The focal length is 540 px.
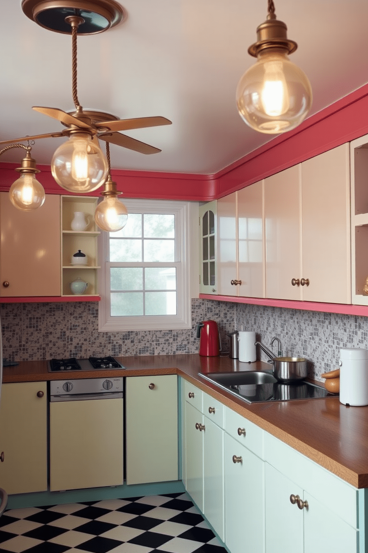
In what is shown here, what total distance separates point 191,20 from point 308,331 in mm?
2152

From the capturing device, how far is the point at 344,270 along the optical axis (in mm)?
2488

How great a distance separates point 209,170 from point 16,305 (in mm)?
1866

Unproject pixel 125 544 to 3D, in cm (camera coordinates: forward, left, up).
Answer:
(322, 35, -158)

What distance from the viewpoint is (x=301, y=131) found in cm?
288

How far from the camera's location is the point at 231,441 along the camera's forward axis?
2.89m

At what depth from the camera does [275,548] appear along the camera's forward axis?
7.61 ft

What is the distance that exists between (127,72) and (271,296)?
5.20 ft

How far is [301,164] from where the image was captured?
2871 mm

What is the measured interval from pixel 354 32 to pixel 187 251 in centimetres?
293

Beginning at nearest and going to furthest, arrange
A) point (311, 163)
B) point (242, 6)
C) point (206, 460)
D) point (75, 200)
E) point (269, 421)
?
1. point (242, 6)
2. point (269, 421)
3. point (311, 163)
4. point (206, 460)
5. point (75, 200)

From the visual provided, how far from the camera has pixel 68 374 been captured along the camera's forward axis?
3.81 m

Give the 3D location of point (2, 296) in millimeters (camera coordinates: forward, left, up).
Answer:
(3955, 1325, -142)

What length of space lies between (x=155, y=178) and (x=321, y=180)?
1993 millimetres

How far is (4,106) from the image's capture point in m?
2.74

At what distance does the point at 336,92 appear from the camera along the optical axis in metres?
2.49

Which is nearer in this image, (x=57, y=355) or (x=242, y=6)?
(x=242, y=6)

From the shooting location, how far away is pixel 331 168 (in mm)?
2587

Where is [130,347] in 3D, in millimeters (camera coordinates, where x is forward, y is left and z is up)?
(4544, 447, -590)

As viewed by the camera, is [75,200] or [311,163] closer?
[311,163]

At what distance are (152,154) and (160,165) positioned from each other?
34cm

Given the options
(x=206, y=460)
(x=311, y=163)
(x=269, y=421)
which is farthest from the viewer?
(x=206, y=460)
